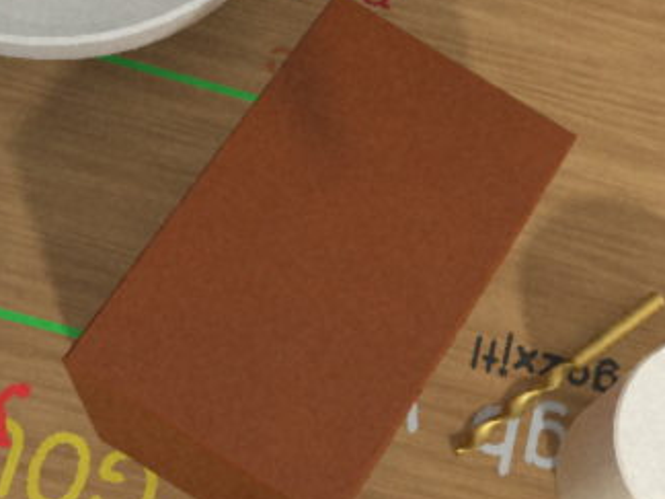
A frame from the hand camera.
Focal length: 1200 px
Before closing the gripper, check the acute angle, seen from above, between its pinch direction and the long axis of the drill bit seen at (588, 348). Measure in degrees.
around 39 degrees
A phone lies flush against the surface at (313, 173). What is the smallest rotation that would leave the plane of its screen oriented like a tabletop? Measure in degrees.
around 0 degrees
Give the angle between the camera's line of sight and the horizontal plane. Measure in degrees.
around 68 degrees
